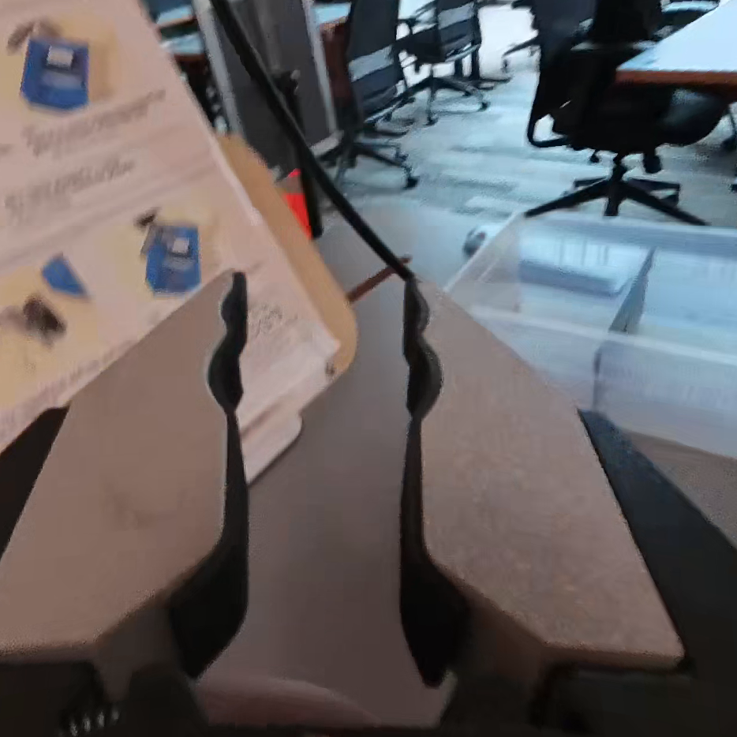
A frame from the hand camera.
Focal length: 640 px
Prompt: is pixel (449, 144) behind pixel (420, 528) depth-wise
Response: yep

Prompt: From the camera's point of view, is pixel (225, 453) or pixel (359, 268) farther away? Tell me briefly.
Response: pixel (359, 268)

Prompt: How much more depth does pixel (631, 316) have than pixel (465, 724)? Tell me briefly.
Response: 59.9 centimeters behind.

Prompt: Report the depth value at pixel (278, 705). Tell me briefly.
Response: 40.1 centimeters.

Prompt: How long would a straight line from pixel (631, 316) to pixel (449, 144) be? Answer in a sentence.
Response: They're about 323.5 centimeters apart.

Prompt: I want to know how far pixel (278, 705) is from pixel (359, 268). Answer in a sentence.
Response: My estimate is 58.5 centimeters.

